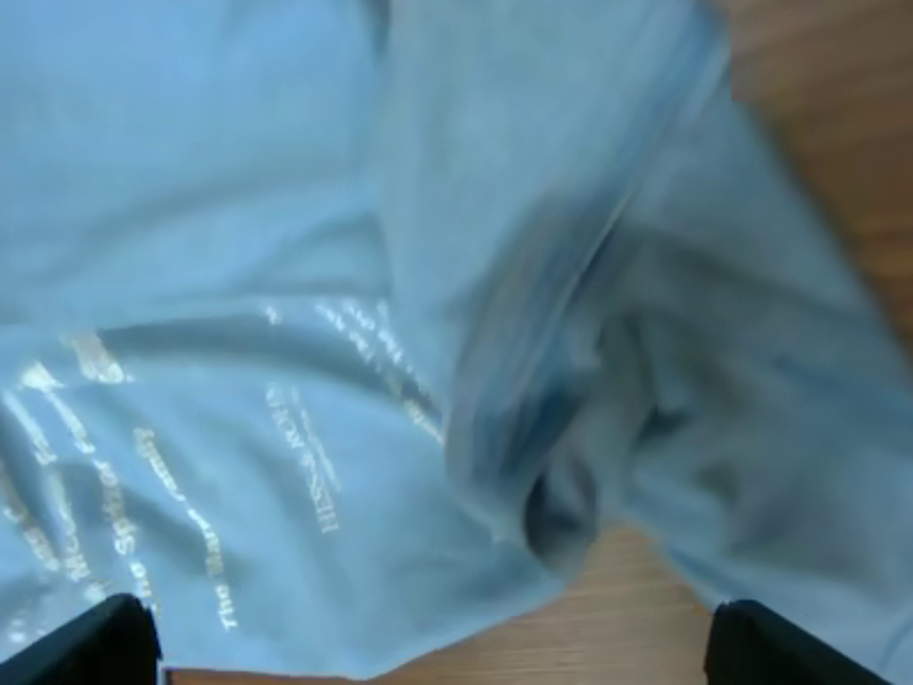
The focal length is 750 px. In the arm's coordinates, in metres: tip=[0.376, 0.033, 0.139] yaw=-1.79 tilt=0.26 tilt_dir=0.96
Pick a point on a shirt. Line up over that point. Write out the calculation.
Shirt: pixel (231, 228)
Spot straight below the gripper: (545, 337)
Gap right in the image ≈ -0.108 m
Gap up in the image ≈ 0.026 m
Image right, in the arm's axes = (cos(yaw), sin(yaw)) = (cos(-1.79), sin(-1.79)) = (-0.217, -0.976)
Image up, in the arm's axes = (-sin(yaw), cos(yaw)) = (0.976, -0.217)
Move = gap right × image right + gap up × image up = -0.108 × (-0.217, -0.976) + 0.026 × (0.976, -0.217) = (0.049, 0.100) m
New position = tip + move = (0.376, 0.033) + (0.049, 0.100) = (0.425, 0.133) m
Distance to move = √(0.049² + 0.100²) = 0.111 m
Lined up before the move (within 0.02 m)? 0.111 ≥ 0.02, so no
